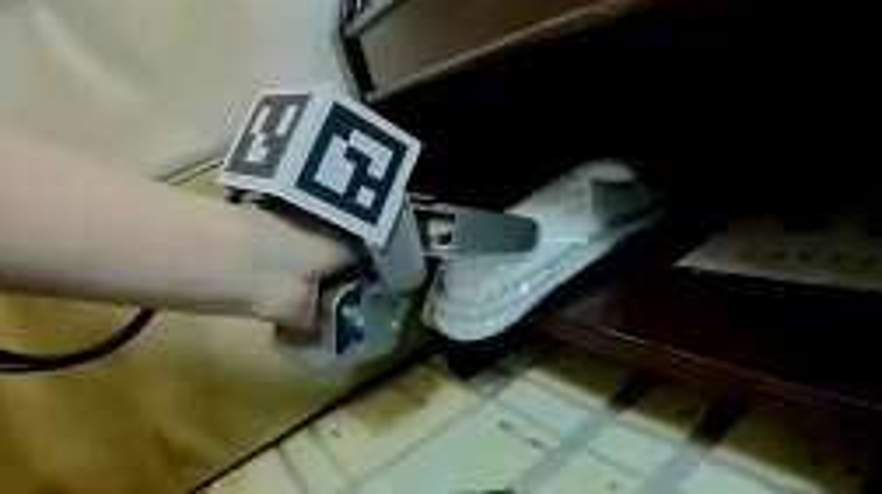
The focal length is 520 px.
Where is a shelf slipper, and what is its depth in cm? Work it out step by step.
Location: (586, 211)
Opposite edges: (433, 324), (634, 178)
Span in the image = sqrt((634 - 433)^2 + (324 - 178)^2) = 248 px
Real span ≈ 19.3 cm
Depth = focal length * real span / span in the image = 520 * 19.3 / 248 = 40.5 cm
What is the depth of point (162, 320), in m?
0.430
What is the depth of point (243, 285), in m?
0.271
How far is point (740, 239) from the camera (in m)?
0.385
